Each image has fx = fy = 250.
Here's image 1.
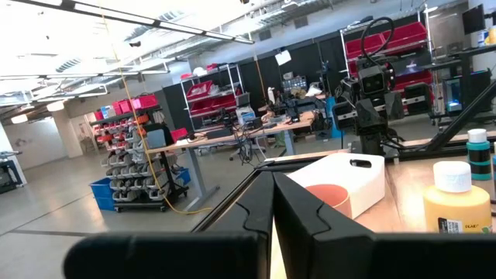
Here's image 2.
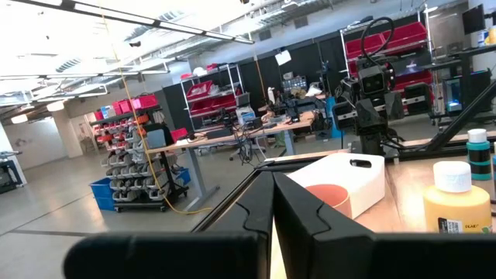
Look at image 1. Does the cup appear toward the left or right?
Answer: right
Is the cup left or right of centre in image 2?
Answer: right
